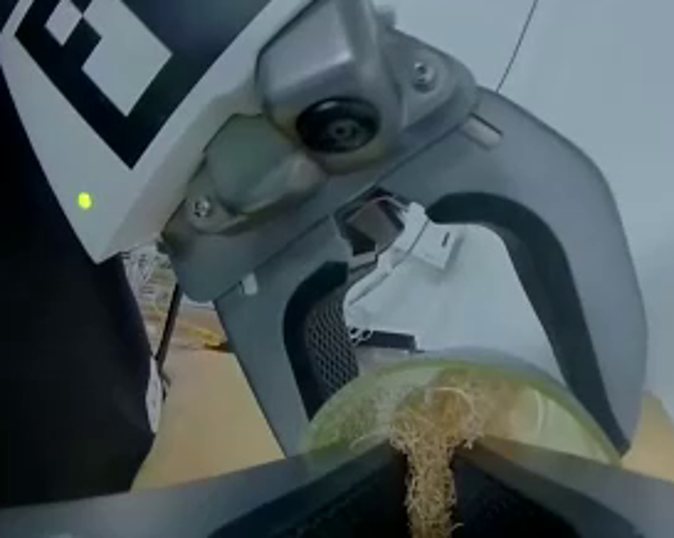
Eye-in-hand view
<question>Which one is closer up, point (248,201) or point (411,252)?</question>
<answer>point (248,201)</answer>
<question>What's the z-distance of point (401,146) from the camera? Report lengths in mm. Leave out the unit.</question>
<answer>101</answer>
<question>Can you measure point (411,252) to point (248,201)? Report lengths in mm. Leave out the unit.</question>
<answer>1003</answer>
<question>What's the camera's distance to point (378,309)? Report lengths in mm. Leave out the unit.</question>
<answer>1274</answer>
<question>how far away is point (290,326) from the camera in this shot
Report lengths in mm. Leave out the unit.</question>
<answer>127</answer>
<question>Along the viewing direction, how far away is point (393,285)? Report lengths in mm. Leave out the unit.</question>
<answer>1216</answer>
